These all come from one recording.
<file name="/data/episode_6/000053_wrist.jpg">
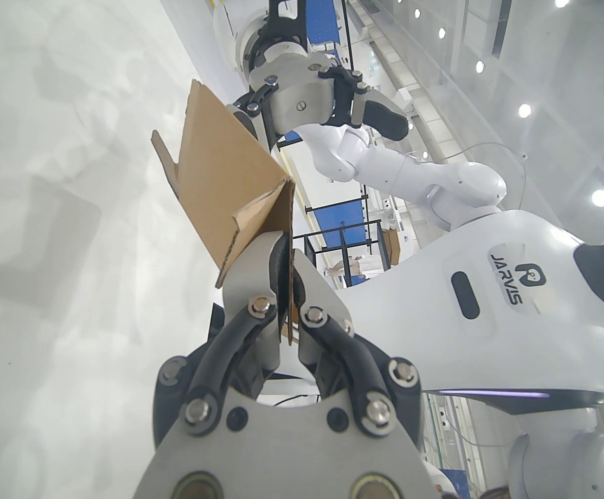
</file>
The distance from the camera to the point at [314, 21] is 224.9 centimeters.
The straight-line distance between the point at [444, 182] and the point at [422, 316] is 27.7 centimeters.
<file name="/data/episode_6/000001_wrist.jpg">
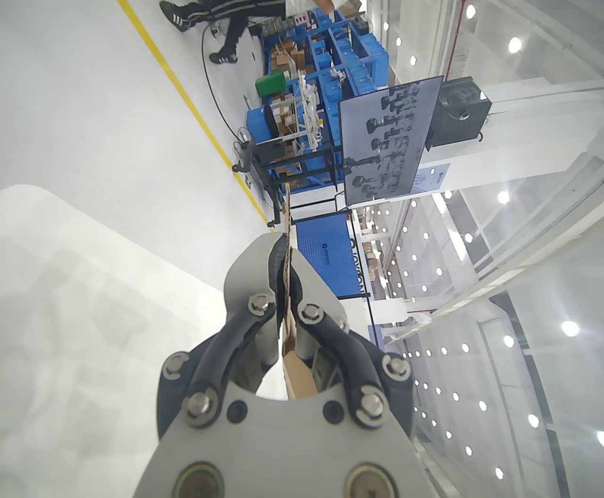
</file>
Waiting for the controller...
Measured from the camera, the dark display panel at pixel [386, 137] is 219.2 centimeters away.
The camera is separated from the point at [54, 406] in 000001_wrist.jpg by 15.5 centimeters.
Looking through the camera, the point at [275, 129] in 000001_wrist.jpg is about 297.4 centimeters away.
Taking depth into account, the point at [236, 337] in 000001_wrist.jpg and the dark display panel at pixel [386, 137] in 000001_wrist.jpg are 261.2 centimeters apart.
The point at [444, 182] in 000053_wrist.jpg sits 47.7 centimeters from the camera.
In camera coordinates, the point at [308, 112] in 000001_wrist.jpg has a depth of 241.8 centimeters.
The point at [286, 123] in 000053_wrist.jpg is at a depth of 20.5 centimeters.
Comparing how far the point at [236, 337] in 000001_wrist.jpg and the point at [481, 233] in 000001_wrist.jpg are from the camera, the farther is the point at [481, 233] in 000001_wrist.jpg.
